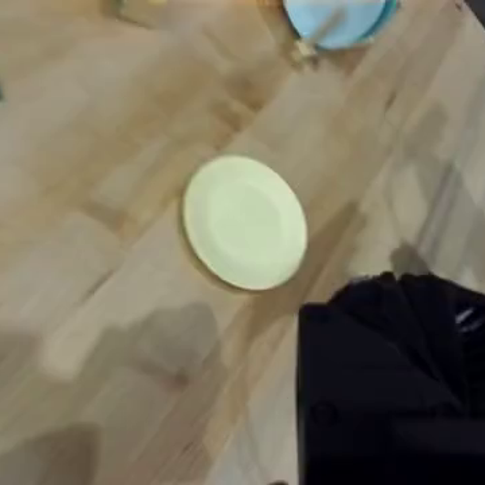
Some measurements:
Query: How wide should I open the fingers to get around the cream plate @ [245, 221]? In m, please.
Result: 0.116 m
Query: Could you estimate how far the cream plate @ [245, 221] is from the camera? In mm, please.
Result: 404 mm
